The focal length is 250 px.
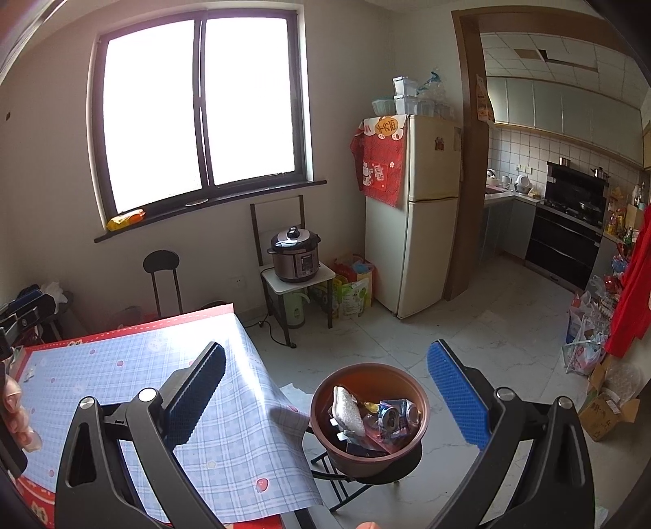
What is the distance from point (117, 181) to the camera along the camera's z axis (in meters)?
1.093

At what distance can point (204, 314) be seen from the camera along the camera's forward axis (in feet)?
2.436

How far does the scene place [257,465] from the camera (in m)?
0.316

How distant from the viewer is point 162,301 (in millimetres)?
1406

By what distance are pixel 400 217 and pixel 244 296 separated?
3.919ft

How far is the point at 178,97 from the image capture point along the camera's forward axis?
3.570 ft

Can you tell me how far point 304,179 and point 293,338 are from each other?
1.126 m

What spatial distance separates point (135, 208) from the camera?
4.040 ft

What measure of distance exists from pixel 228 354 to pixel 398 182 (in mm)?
1271

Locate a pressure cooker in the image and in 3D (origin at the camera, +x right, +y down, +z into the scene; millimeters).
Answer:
(295, 254), at (-157, -89, 1358)

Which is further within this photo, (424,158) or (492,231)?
(492,231)

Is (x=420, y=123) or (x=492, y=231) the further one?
(x=492, y=231)

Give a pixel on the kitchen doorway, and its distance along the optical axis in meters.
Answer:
[468, 156], 1.372 meters

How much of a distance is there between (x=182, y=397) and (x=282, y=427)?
41.8 cm

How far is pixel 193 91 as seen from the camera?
1109mm

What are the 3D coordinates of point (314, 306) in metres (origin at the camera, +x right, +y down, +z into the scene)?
(-0.071, 0.271, 1.917)

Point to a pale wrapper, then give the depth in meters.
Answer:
[346,409], 0.453 meters

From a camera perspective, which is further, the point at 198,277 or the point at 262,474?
the point at 198,277

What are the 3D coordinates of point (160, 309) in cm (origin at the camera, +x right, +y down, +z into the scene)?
(-109.6, 25.6, 141.5)

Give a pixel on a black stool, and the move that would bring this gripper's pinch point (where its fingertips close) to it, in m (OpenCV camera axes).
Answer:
[161, 261], offset (-0.899, -0.089, 1.049)

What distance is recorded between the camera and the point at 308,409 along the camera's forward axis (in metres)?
1.163

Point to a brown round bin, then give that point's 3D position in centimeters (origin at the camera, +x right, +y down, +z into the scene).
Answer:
(368, 423), at (9.7, 33.4, 47.0)

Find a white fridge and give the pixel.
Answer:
(415, 211)
